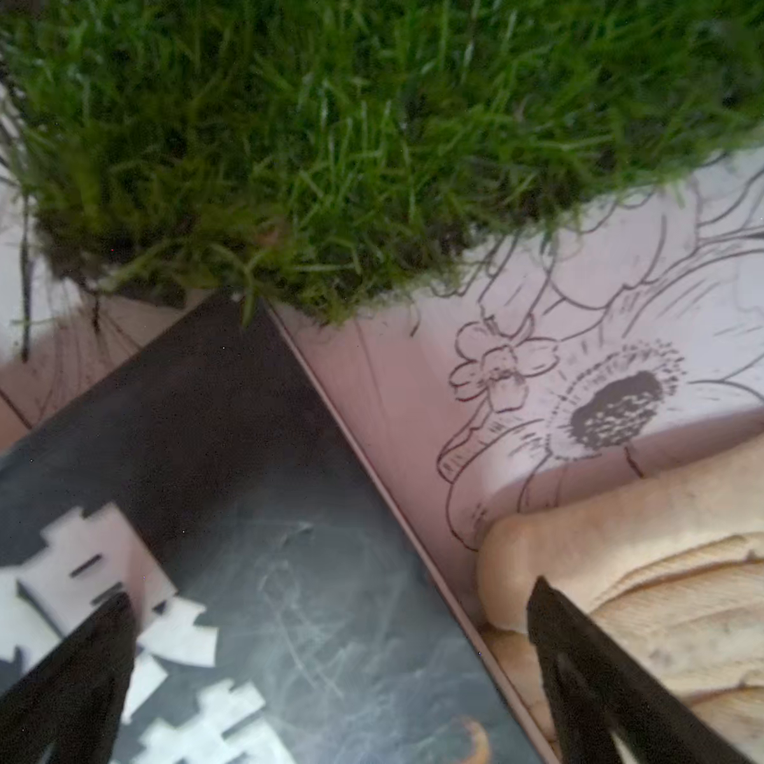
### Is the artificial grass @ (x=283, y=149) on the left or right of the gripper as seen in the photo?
left

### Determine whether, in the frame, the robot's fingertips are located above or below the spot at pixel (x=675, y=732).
above

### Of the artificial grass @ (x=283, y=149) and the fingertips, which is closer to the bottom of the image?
the fingertips

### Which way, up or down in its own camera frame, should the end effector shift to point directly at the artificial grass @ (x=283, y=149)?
up

